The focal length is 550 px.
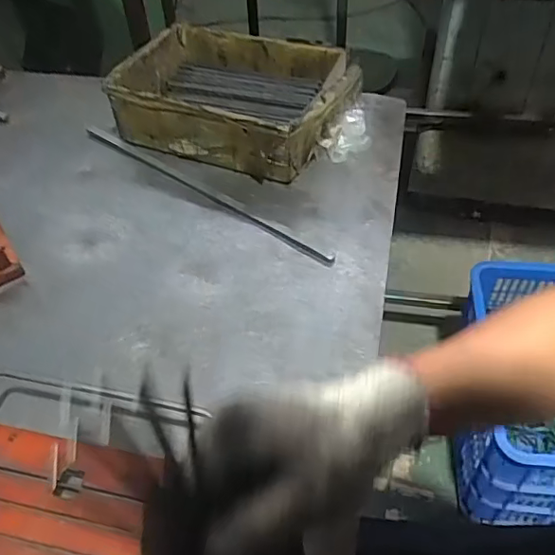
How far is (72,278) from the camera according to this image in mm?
525

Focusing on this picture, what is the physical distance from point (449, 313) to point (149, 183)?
880 mm

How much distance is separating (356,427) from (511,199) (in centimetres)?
139.6

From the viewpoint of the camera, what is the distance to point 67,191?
0.612 m

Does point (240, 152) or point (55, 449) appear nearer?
point (55, 449)

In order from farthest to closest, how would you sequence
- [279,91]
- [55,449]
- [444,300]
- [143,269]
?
1. [444,300]
2. [279,91]
3. [143,269]
4. [55,449]

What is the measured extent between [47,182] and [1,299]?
17.1 centimetres

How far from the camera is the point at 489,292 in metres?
1.063

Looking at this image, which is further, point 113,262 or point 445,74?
point 445,74

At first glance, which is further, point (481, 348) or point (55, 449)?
point (55, 449)

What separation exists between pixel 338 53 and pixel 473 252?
99.6 cm

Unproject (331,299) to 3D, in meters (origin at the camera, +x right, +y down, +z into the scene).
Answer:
(0.049, 0.020, 0.504)

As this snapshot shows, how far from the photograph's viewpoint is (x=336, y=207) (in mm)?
578

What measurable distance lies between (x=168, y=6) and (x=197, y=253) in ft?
3.607

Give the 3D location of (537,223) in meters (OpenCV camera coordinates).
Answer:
(0.714, -0.150, 1.515)

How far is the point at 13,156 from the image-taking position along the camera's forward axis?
64.6cm

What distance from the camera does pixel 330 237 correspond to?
0.550 m

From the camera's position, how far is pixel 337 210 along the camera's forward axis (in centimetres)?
57.6

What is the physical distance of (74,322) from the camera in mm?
490

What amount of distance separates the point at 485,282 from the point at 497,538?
683mm

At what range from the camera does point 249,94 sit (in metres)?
0.687

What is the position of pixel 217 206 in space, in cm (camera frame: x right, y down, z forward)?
(-6.4, -7.5, 58.5)

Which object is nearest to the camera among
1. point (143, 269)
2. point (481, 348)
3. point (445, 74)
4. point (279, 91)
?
point (481, 348)
